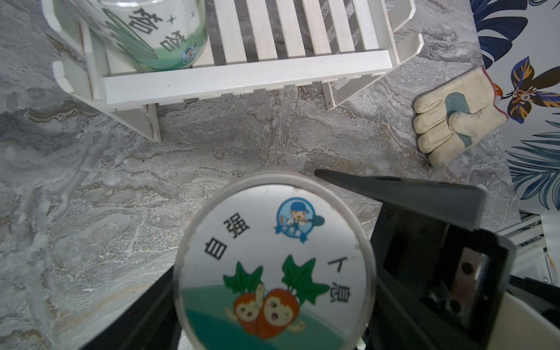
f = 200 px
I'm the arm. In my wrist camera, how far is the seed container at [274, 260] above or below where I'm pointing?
Roughly 2.2 centimeters up.
